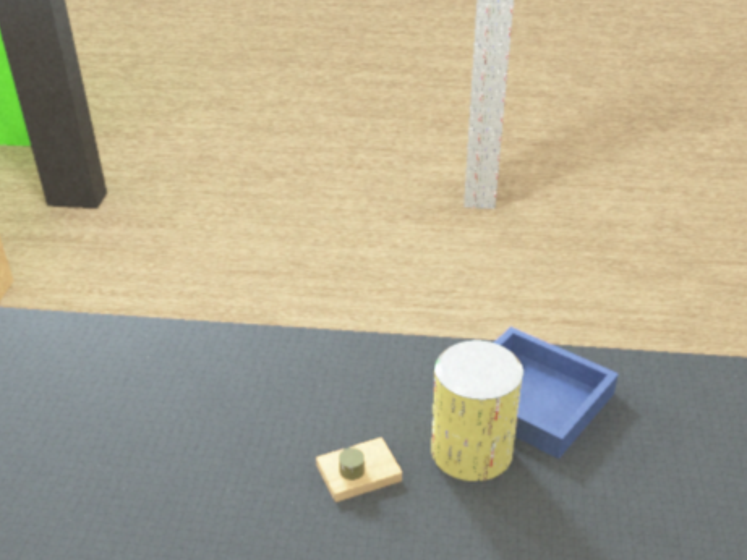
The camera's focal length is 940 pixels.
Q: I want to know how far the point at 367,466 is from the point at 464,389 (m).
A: 0.128 meters
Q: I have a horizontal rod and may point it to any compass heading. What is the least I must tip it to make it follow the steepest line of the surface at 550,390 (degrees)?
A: 0°
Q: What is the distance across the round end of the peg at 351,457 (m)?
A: 0.024 meters
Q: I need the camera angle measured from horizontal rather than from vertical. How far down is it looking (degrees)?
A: 36°
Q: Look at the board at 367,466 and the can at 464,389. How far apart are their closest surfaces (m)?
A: 0.036 meters
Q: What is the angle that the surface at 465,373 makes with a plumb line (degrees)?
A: 90°
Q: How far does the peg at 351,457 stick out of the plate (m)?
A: 0.018 meters
